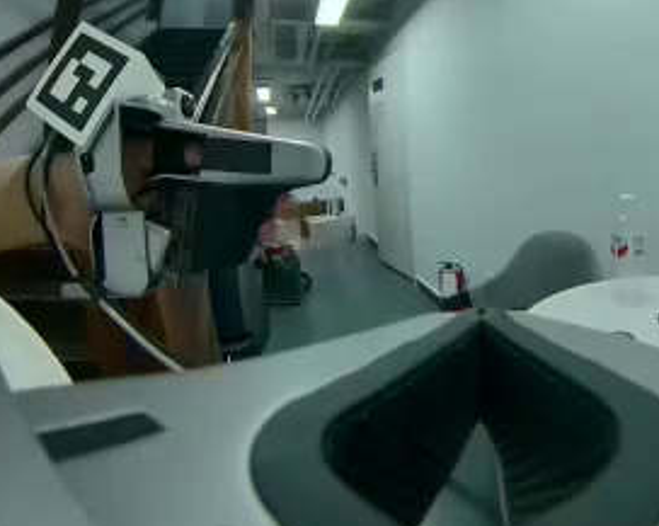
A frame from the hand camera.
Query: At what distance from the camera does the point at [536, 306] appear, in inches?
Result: About 28 in.
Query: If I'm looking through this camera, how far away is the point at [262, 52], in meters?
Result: About 4.00 m.
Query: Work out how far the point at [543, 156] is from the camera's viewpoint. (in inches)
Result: About 46 in.
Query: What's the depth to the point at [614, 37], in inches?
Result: About 27 in.
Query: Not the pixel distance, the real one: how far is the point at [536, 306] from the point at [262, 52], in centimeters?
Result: About 431 cm.
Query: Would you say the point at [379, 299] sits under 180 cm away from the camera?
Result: No.
